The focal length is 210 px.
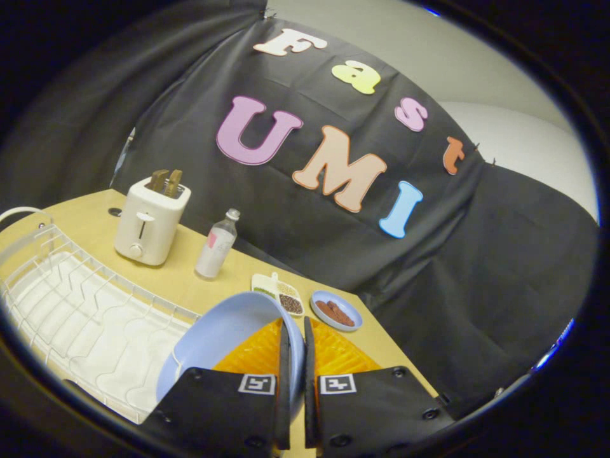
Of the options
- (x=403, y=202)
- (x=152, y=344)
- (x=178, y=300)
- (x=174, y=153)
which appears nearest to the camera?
(x=152, y=344)

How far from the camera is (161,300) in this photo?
232 mm

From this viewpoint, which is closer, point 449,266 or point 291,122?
point 291,122

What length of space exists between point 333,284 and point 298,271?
0.186 m

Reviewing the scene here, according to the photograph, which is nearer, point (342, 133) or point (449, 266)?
point (342, 133)

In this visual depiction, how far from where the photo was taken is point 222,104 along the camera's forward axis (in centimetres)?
65.3

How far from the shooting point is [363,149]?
83.4 centimetres

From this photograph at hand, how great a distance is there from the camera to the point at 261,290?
20.56 inches

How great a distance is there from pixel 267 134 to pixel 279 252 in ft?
1.845

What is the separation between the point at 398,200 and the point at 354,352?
3.200 feet

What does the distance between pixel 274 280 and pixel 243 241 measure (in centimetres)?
30.2

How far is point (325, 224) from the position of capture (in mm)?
883

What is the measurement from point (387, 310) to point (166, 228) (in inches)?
47.58

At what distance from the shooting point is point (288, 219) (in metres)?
0.846

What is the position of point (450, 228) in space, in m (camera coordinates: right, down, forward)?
(0.879, -0.018, 1.030)

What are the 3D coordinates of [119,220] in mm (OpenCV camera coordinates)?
(-397, -28, 313)

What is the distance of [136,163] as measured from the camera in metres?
0.628

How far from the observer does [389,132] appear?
842 millimetres

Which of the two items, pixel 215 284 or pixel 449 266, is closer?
pixel 215 284

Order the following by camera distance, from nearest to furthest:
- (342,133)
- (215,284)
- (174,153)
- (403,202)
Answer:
1. (215,284)
2. (174,153)
3. (342,133)
4. (403,202)

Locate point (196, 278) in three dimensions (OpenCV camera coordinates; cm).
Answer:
(-25.8, 13.5, 43.5)

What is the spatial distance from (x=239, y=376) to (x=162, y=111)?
1022mm

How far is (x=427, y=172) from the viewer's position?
936 millimetres
